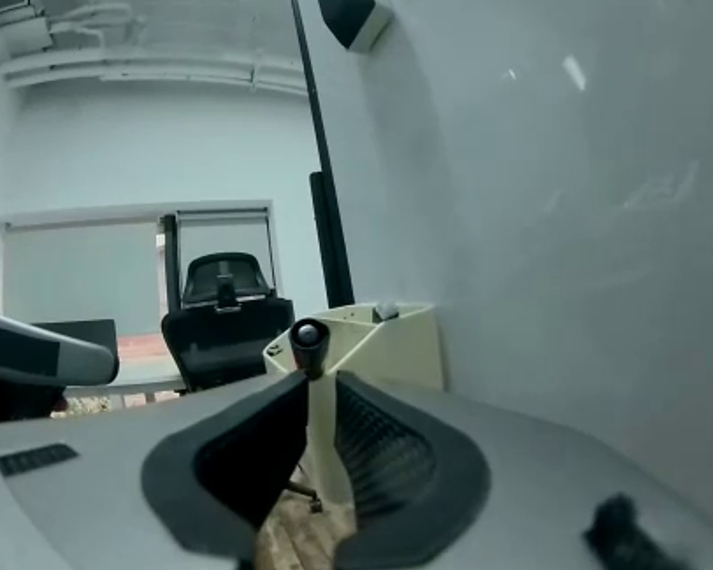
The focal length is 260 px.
**Question:** What is the direct line distance between the surface at x=144, y=71 and the surface at x=243, y=218?
**Answer:** 139 cm

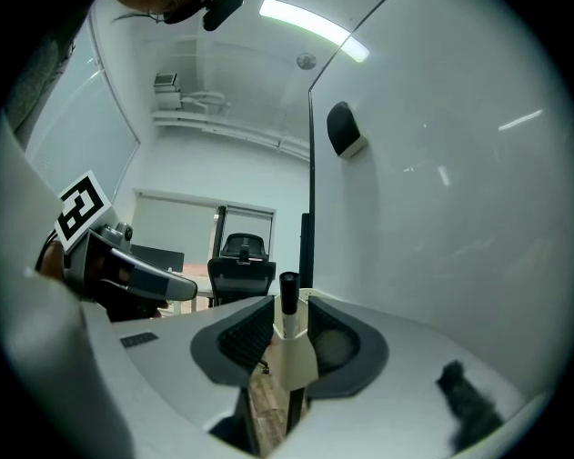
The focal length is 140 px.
**Question:** What is the direct line distance between the surface at x=306, y=203 and the surface at x=263, y=208?
**Answer:** 73 cm

